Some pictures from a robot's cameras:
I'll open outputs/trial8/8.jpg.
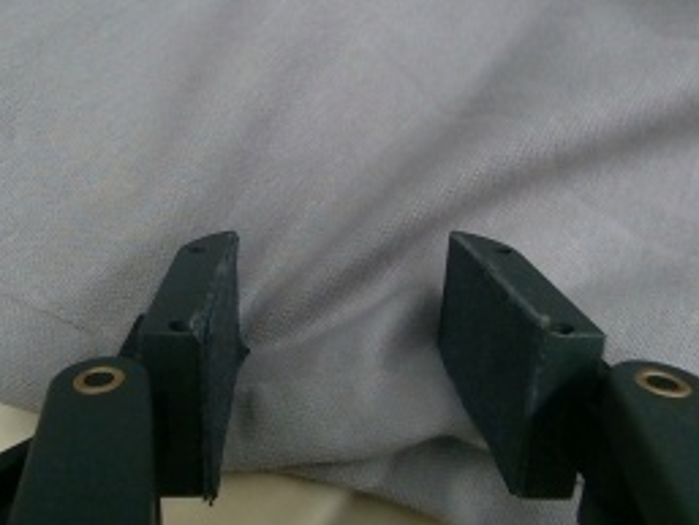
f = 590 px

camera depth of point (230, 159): 11.1 centimetres.
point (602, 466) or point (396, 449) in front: Point (602, 466).
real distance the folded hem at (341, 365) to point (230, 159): 4.5 centimetres.
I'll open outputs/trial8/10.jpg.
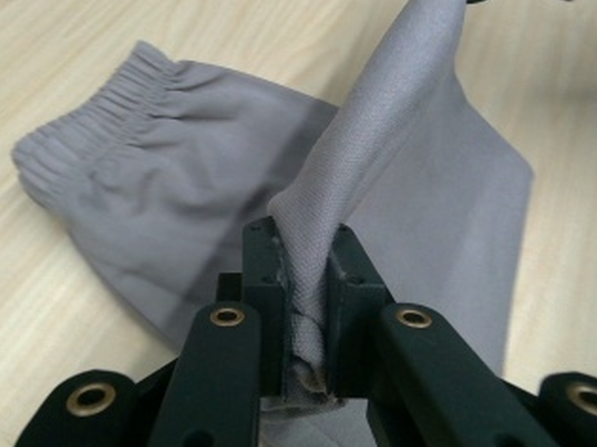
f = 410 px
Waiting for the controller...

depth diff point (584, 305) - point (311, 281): 16.4 centimetres.
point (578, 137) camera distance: 31.3 centimetres.
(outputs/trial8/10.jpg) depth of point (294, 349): 8.3 centimetres.
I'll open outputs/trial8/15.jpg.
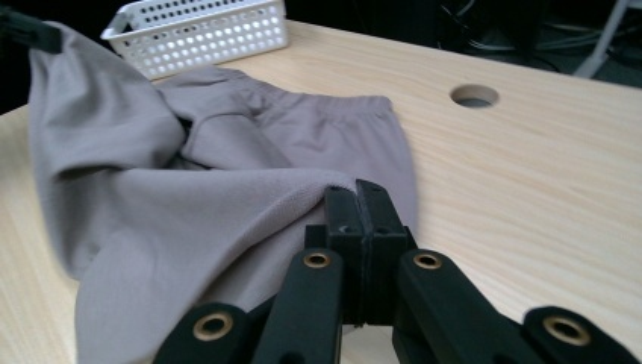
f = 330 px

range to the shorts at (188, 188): 20.6 centimetres.
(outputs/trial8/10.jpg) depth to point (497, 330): 23.5 centimetres.
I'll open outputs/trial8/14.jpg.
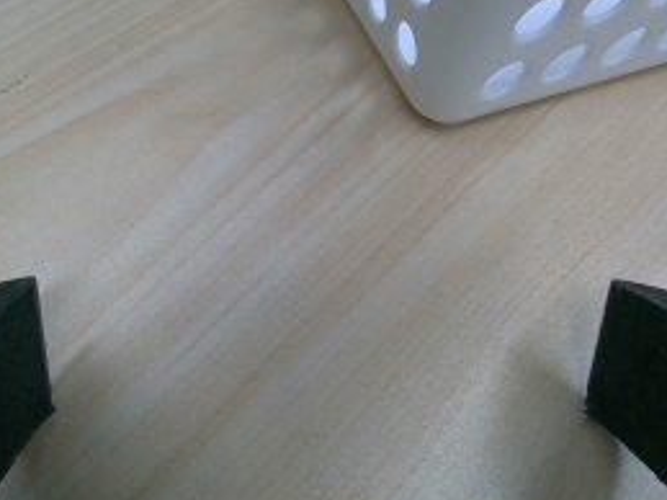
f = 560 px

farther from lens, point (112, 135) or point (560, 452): Point (112, 135).
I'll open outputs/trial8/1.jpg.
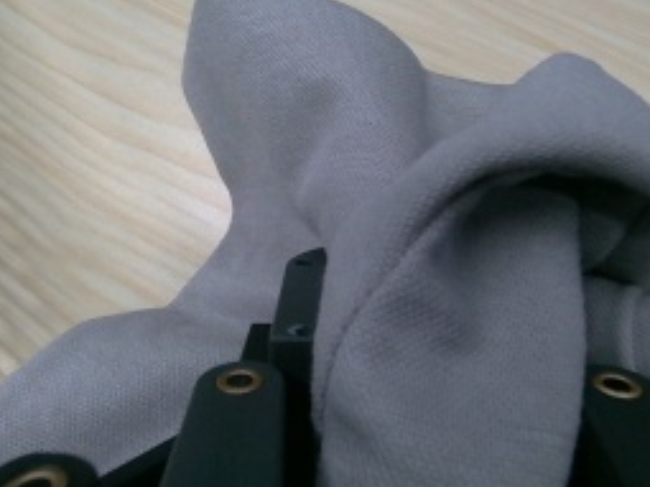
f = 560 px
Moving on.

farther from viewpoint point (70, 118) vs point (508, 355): Point (70, 118).
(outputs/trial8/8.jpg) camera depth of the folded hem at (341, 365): 9.4 centimetres.
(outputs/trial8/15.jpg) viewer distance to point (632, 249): 21.1 centimetres.
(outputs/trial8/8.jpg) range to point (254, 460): 9.9 centimetres.
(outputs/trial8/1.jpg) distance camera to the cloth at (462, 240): 7.6 centimetres.
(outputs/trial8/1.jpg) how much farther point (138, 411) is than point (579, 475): 3.0 centimetres.
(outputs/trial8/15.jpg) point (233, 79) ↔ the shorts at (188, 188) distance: 25.8 centimetres.
